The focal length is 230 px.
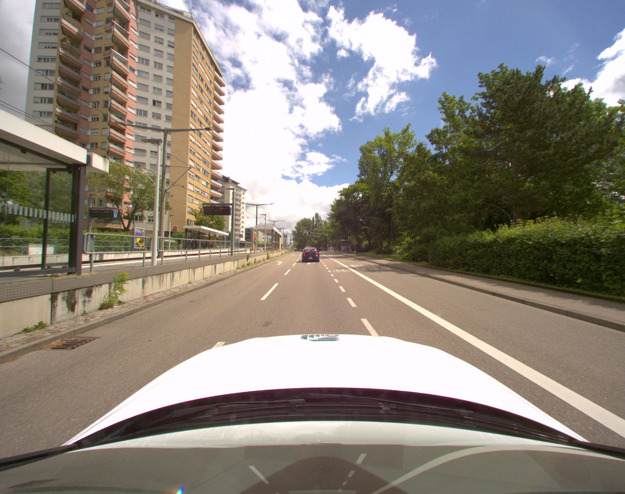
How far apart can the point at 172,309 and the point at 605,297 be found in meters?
10.8

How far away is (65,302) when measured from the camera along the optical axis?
4530 millimetres

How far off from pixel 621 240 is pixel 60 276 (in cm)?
1283

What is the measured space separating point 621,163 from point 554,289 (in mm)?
15313

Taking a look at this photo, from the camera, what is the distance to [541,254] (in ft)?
25.4

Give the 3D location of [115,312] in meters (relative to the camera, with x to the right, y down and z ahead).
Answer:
(-4.40, 1.45, 5.12)

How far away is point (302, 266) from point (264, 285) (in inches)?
330

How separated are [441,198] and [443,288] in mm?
9033

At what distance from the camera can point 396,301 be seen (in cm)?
624

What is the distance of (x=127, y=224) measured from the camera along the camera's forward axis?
154ft

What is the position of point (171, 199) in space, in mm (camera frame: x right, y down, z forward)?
(-31479, -9909, 50518)

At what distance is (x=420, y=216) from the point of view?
53.0ft

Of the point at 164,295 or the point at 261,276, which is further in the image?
the point at 261,276

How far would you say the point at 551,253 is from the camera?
7481 millimetres

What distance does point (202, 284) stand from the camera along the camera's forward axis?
932 centimetres

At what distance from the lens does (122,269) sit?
6275 millimetres

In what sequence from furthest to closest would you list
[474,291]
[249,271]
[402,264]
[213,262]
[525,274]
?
[402,264] → [249,271] → [213,262] → [525,274] → [474,291]

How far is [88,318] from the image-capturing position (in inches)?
184

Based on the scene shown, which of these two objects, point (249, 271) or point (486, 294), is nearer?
point (486, 294)

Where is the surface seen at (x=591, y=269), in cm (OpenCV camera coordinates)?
(763, 65, 649)

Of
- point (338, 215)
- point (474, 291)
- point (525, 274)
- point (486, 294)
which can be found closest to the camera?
point (486, 294)

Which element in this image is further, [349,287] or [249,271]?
[249,271]

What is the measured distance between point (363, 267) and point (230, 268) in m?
8.97
